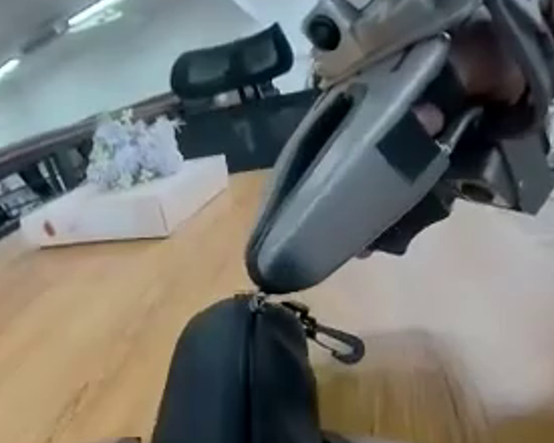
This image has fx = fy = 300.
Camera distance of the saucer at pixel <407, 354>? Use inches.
not in frame
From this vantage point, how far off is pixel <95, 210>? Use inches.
~15.5 in
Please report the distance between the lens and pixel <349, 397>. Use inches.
~5.6 in
